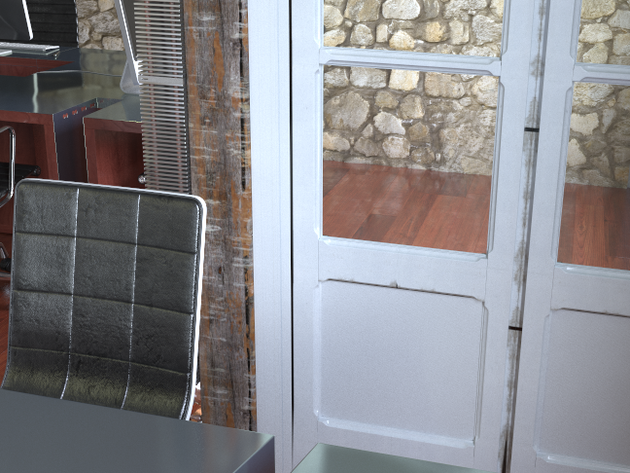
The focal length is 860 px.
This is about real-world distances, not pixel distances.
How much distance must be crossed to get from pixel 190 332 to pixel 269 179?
43 centimetres

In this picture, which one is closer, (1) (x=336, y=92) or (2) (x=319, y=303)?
(1) (x=336, y=92)

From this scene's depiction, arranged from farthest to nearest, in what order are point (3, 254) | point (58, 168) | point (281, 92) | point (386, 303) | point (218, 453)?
point (3, 254) → point (58, 168) → point (386, 303) → point (281, 92) → point (218, 453)

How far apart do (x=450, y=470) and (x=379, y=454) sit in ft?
0.38

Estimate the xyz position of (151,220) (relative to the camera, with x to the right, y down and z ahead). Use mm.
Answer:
(-333, -34, 1783)

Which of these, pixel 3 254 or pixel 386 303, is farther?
pixel 3 254

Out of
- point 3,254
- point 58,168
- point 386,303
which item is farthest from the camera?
point 3,254

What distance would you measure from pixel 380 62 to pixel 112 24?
3822 mm

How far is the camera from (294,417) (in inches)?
88.5

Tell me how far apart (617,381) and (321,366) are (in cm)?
72

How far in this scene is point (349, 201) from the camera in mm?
2003

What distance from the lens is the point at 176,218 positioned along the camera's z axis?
176cm

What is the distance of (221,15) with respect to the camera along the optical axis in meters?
1.91

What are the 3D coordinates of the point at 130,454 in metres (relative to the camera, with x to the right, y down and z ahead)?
(-0.29, 0.34, 1.40)

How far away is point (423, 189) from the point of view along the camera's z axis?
6.35 ft

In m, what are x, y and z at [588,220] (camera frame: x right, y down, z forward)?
(0.60, -0.03, 1.85)

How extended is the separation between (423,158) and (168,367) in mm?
705

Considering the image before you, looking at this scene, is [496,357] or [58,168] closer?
[496,357]

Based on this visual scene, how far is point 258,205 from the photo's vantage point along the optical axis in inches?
81.2

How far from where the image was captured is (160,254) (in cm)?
178

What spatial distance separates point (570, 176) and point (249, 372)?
0.95 m

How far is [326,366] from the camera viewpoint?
218 centimetres

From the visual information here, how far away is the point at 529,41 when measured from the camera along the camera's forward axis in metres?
1.74
